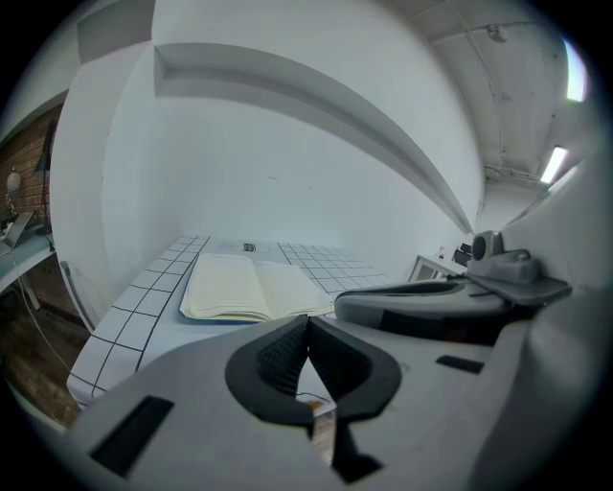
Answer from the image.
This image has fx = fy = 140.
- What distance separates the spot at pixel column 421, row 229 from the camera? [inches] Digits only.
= 48.1
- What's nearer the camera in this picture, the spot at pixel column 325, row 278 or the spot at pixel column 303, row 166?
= spot at pixel column 325, row 278
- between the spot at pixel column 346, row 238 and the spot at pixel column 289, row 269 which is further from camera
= spot at pixel column 346, row 238
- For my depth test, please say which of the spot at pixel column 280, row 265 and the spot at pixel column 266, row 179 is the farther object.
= spot at pixel column 266, row 179
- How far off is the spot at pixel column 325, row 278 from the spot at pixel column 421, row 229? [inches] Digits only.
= 53.9
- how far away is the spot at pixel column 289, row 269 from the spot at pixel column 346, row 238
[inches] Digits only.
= 20.6
